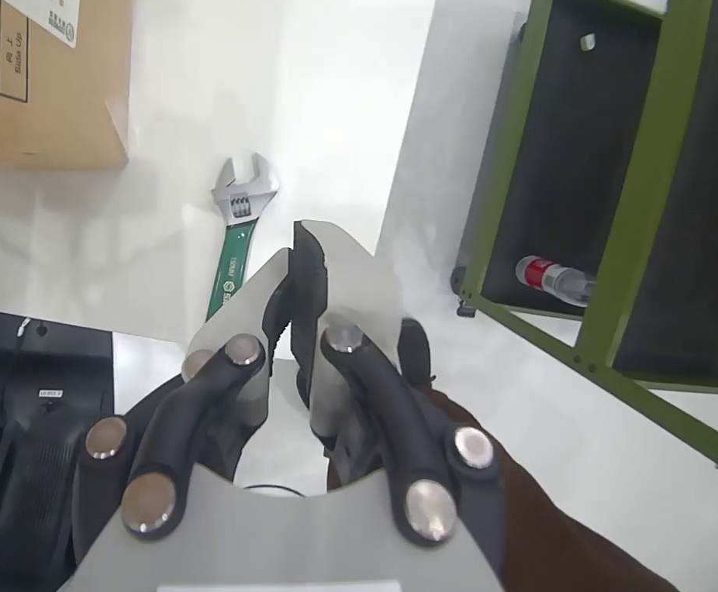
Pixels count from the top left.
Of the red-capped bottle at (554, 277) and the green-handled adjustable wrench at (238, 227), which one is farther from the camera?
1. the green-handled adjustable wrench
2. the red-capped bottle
2.
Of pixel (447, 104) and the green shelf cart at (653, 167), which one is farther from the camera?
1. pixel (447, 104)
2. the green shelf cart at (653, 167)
1.
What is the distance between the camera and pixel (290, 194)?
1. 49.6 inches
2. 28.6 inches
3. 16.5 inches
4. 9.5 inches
4.
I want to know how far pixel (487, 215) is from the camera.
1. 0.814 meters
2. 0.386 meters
1.
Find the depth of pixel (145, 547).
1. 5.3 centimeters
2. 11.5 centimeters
1.
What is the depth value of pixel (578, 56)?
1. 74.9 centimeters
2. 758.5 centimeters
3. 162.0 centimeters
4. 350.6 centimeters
1.
